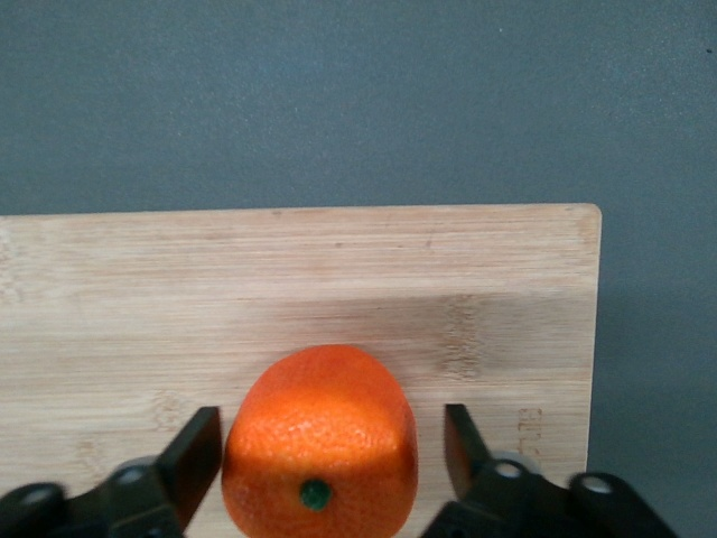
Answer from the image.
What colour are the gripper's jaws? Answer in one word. Black
How far do you reckon the board at pixel x=335, y=280 is from the orange at pixel x=319, y=448? 0.069 metres
What's the depth of the orange at pixel x=319, y=448 in this frame? 0.123 metres
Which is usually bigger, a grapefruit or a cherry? A grapefruit
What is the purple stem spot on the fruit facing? The stem spot is green, not purple.
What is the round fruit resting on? A wooden board
Tell me how far into the scene pixel x=411, y=309 sits, measured from the camera. 0.175 metres
How far does pixel x=586, y=356 lie from the point of view of this shot? 0.178 metres
